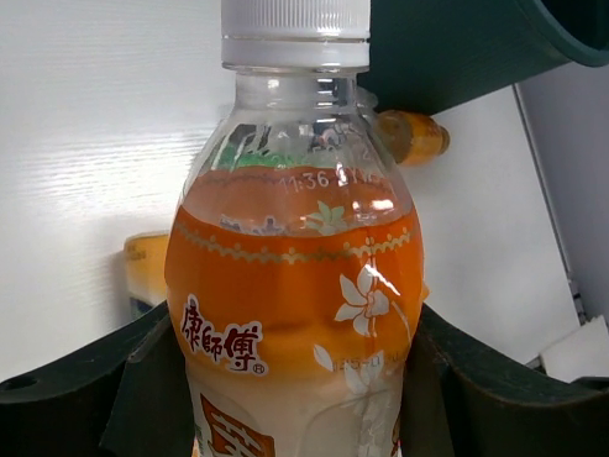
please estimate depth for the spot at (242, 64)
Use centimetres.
9.9 cm

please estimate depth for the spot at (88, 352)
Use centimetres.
9.2 cm

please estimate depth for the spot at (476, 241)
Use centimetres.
66.0 cm

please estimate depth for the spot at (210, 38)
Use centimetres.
50.4 cm

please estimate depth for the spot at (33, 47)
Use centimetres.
41.5 cm

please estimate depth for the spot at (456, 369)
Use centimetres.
7.9 cm

